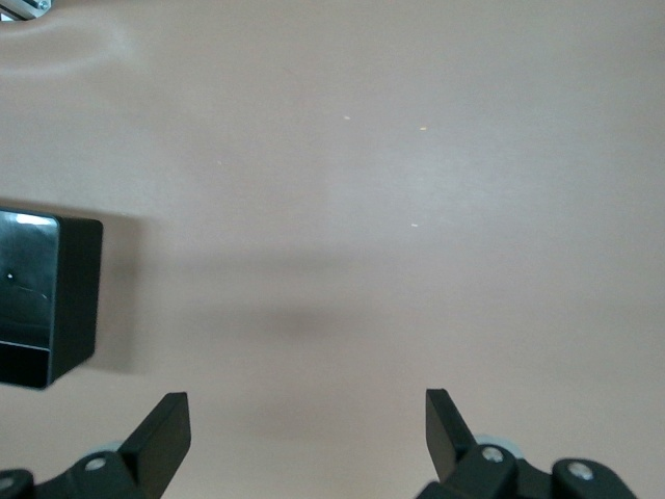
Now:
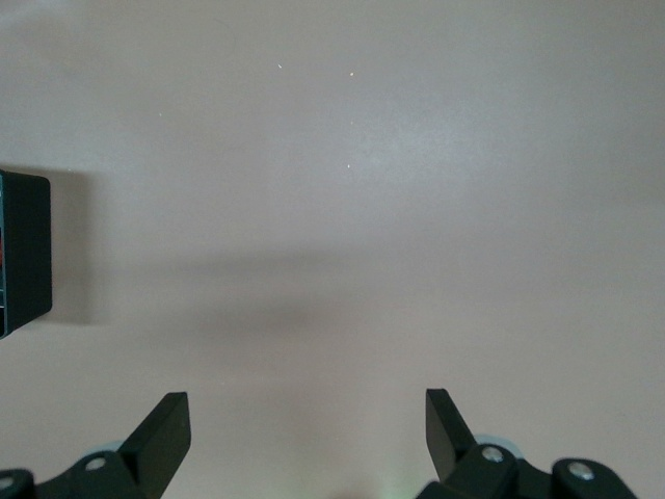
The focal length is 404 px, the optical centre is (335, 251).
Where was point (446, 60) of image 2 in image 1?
[527, 118]
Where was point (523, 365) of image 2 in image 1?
[599, 454]
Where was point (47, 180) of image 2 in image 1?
[100, 223]
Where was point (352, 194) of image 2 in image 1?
[416, 255]
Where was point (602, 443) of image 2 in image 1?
out of view
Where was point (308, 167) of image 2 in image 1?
[370, 224]
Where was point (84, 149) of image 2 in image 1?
[140, 193]
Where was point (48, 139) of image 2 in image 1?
[105, 182]
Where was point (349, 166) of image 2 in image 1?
[415, 225]
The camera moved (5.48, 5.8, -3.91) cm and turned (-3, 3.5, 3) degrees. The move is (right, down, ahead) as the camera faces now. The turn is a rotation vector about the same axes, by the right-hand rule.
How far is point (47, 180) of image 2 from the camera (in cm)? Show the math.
In image 1: (100, 223)
Lens distortion: small
Corrected for the turn = (100, 223) rotated by (3, -3.5, -3) degrees = (63, 214)
Shift in y = 214 - 180 = 34 px
Pixels from centre = 214 - 251 = -37 px
Depth = (focal length * move down - pixels from centre * move ahead) / shift = (404 * 5.8 - (-37) * (-3.91)) / 34 = (2343.2 - 144.67) / 34 = 2198.53 / 34 = 64.7 cm
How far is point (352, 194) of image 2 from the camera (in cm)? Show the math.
In image 1: (416, 255)
Lens distortion: small
Corrected for the turn = (416, 255) rotated by (3, -3.5, -3) degrees = (390, 230)
Shift in x = 390 - 352 = 38 px
Pixels from centre = 390 - 335 = 55 px
Depth = (focal length * move right - pixels from centre * move ahead) / shift = (404 * 5.48 - 55 * (-3.91)) / 38 = (2213.92 - (-215.05)) / 38 = 2428.97 / 38 = 63.9 cm
